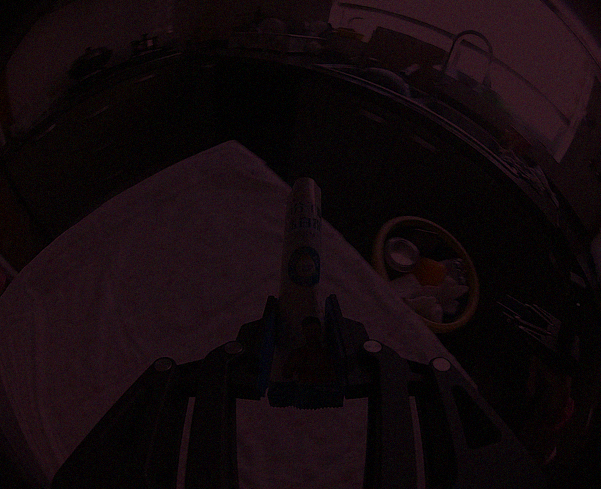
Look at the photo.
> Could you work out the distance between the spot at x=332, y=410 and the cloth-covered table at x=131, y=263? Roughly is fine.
Best guess: 281 millimeters.
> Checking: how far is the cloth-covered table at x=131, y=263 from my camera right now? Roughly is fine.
Around 234 millimeters.
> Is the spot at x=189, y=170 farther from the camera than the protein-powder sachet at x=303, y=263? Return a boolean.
true
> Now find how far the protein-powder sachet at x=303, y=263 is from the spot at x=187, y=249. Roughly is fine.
Just about 201 millimeters.
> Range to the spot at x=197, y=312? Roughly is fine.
The camera is 219 millimeters from the spot at x=197, y=312.
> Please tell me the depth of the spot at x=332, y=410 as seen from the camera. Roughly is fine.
The camera is 180 millimeters from the spot at x=332, y=410.
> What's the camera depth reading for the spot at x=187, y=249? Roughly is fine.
It's roughly 259 millimeters from the lens.
